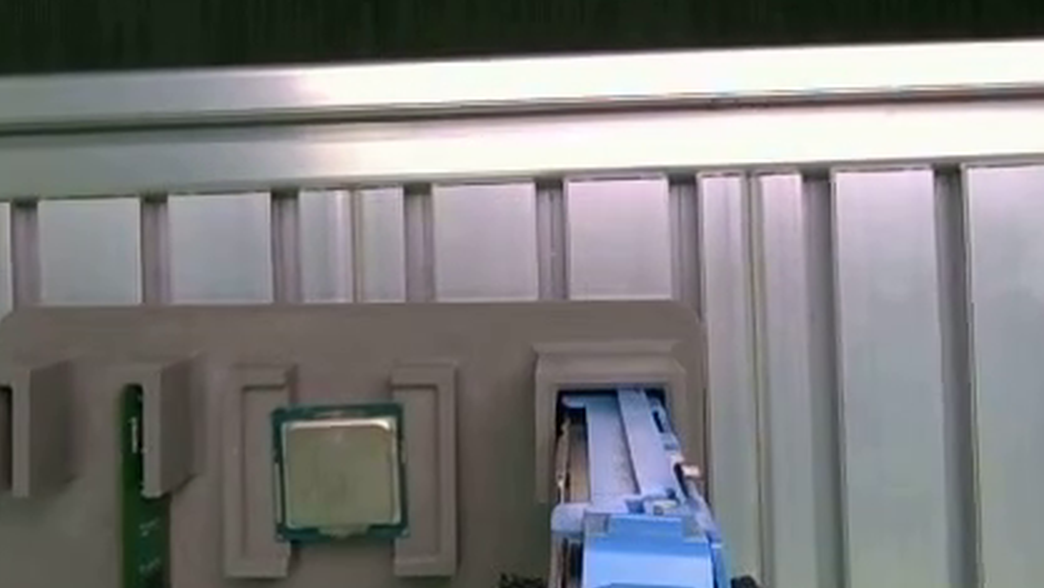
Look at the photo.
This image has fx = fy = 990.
### how far away is the memory stick @ [136, 586] from the disk @ [627, 446]
No need to be exact.
0.15 m.

### Not the length, the width: how wide is the processor chip? No need to be exact.
0.04 m.

### What's the depth of the disk in this frame? No need to be exact.
0.21 m.

